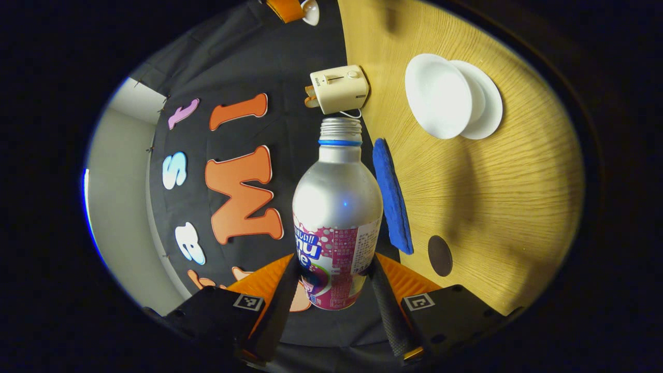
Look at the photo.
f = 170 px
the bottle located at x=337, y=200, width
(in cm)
Approx. 5.2 centimetres.
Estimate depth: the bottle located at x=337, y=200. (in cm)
Approx. 8.4 centimetres.
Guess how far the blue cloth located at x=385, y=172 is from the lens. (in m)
Approx. 0.353 metres.
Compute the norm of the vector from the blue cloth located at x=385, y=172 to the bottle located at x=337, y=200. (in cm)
Approx. 29.8 centimetres.
